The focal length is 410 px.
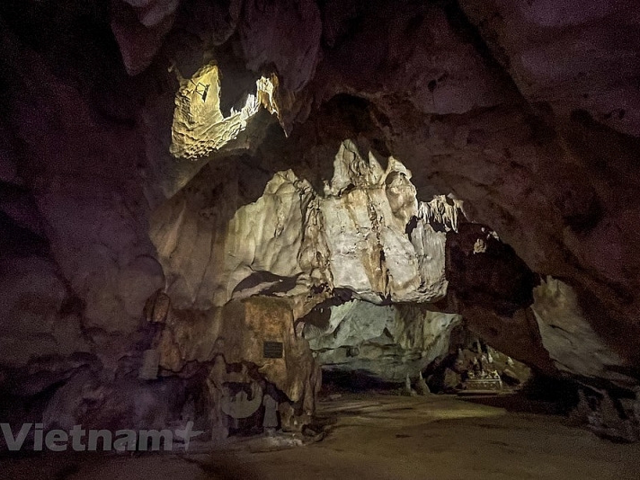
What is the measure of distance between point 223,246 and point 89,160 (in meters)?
2.44

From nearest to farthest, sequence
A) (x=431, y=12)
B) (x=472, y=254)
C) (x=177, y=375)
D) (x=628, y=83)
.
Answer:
(x=628, y=83) → (x=431, y=12) → (x=177, y=375) → (x=472, y=254)

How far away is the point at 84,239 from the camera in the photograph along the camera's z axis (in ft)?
16.8

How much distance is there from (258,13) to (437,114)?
2239 millimetres

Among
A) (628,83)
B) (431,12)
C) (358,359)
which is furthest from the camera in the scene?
(358,359)

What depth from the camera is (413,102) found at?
4.66 m

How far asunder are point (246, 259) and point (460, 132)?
394 cm

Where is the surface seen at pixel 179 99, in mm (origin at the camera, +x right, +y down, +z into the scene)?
(-1613, -1614, 4694)

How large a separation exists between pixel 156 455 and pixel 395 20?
5904 millimetres

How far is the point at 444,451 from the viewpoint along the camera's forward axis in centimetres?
520

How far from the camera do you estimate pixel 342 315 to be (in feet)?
33.9

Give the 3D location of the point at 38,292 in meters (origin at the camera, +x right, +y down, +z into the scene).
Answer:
(-3.52, 0.66, 5.12)

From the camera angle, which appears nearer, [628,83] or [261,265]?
[628,83]

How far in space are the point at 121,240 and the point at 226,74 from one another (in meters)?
2.52

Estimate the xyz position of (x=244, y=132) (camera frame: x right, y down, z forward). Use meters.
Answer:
(-0.99, -1.42, 5.41)

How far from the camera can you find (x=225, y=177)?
21.2 feet

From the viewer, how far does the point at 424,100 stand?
4.52 m

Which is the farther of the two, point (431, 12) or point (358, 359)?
point (358, 359)

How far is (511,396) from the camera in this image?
11.4m

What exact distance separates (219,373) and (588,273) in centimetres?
537

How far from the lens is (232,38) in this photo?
4432 mm

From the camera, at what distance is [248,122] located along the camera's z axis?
532 cm

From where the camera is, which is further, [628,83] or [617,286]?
[617,286]
